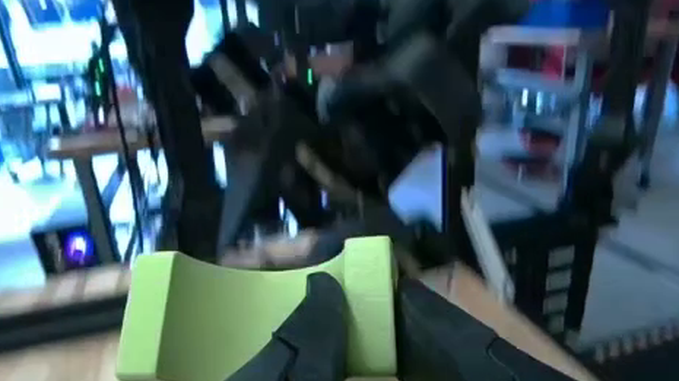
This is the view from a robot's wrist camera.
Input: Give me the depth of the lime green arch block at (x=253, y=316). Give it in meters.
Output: approx. 0.122 m
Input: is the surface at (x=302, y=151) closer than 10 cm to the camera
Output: nope
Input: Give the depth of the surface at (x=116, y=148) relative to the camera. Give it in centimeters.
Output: approx. 166.2 cm
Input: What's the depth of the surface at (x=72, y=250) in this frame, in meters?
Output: approx. 1.967 m
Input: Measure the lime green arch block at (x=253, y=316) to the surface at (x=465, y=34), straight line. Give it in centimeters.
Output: approx. 21.2 cm
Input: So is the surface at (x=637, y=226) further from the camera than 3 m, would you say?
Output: nope
